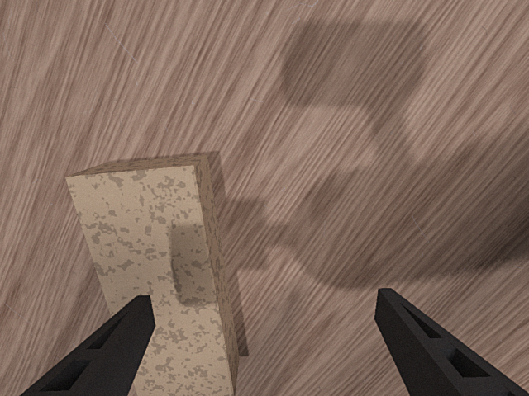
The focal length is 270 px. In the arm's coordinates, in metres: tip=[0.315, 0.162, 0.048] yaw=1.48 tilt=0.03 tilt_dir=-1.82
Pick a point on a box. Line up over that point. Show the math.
Box: at (166, 261)
Spot straight below the gripper: (265, 244)
Gap right in the picture: about -0.042 m
Gap up in the picture: about 0.007 m (measured parallel to the ground, though from here the point appears below the landing spot)
Picture right, in the arm's axes = (cos(yaw), sin(yaw)) = (cos(1.48), sin(1.48)) = (0.091, 0.996)
Picture up, in the arm's axes = (-sin(yaw), cos(yaw)) = (-0.996, 0.091)
Move = gap right * picture right + gap up * picture up = -0.042 * (0.091, 0.996) + 0.007 * (-0.996, 0.091) = (-0.011, -0.041) m
New position = tip + move = (0.315, 0.162) + (-0.011, -0.041) = (0.304, 0.121) m
Length of the move = sqrt((-0.011)^2 + (-0.041)^2) = 0.042 m
Already lined up (within 0.02 m)? 0.042 >= 0.02, so no
